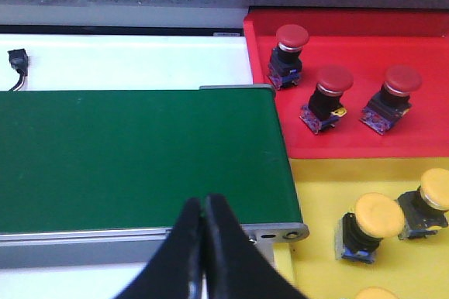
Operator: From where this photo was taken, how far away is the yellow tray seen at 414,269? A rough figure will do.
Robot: 14 inches
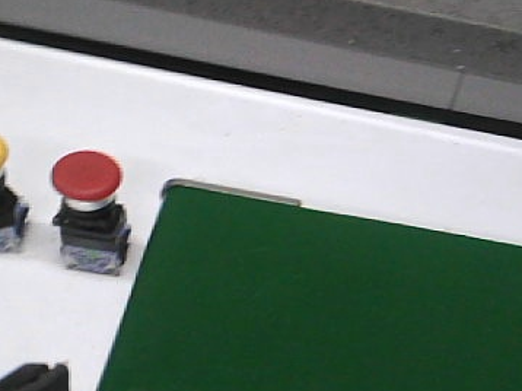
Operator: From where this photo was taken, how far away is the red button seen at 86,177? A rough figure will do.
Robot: 16 inches
